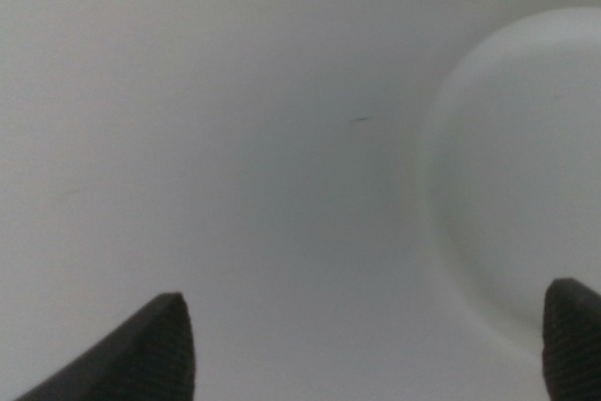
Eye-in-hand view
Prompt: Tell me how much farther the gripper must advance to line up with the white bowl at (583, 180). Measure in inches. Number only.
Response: 7.5

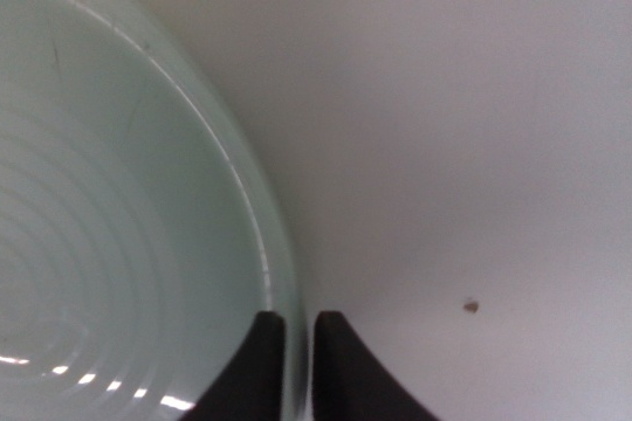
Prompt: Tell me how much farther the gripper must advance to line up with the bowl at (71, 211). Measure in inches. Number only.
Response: 1.2

